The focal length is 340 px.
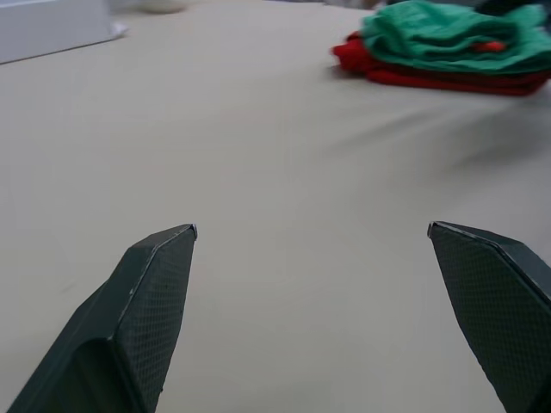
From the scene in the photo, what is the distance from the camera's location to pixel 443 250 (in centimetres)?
9.4

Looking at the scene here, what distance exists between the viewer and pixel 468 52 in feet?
1.216

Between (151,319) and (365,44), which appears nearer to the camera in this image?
(151,319)

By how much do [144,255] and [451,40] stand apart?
420 mm

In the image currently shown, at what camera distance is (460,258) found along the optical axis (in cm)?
8.5

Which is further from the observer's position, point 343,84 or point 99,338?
point 343,84

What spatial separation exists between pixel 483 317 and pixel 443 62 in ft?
1.233

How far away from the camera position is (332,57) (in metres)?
0.475

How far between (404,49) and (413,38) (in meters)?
0.015

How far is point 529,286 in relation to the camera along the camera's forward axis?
62 millimetres

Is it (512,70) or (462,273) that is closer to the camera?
(462,273)

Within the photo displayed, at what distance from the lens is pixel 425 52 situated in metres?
0.376

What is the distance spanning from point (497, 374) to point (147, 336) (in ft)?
0.241

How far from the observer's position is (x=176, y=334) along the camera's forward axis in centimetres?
8.0

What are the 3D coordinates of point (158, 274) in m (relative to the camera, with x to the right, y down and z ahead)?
(-0.024, 0.014, 0.071)

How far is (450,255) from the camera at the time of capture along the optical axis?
90mm

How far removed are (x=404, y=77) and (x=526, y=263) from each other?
1.231ft

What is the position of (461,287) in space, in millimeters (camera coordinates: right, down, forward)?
(47, 21, 84)

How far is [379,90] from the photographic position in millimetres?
389

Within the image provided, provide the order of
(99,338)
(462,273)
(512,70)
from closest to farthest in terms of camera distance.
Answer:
(99,338) → (462,273) → (512,70)

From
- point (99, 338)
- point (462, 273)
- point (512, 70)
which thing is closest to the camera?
point (99, 338)

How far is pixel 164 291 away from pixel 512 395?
0.246ft

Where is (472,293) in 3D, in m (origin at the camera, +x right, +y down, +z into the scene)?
(0.047, 0.021, 0.080)
